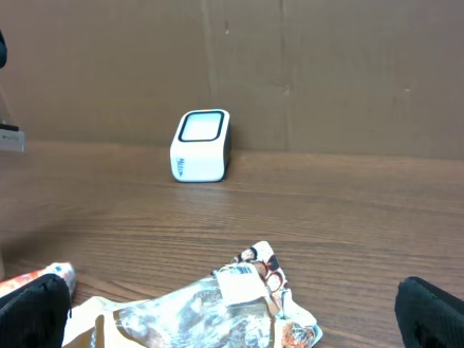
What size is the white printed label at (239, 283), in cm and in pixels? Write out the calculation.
Actual size: about 3.8 cm
Endpoints: (220, 290), (260, 277)
Size in pixels = sqrt((260 - 220)^2 + (290 - 277)^2) = 42 px
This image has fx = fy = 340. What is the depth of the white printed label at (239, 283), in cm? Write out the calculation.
Depth = focal length * actual size / size in pixels = 340 * 3.8 / 42 = 30.8 cm
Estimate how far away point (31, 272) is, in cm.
40.1
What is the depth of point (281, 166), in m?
0.592
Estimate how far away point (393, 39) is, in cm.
50.9
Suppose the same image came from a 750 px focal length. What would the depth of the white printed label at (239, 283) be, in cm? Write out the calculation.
Depth = focal length * actual size / size in pixels = 750 * 3.8 / 42 = 67.9 cm
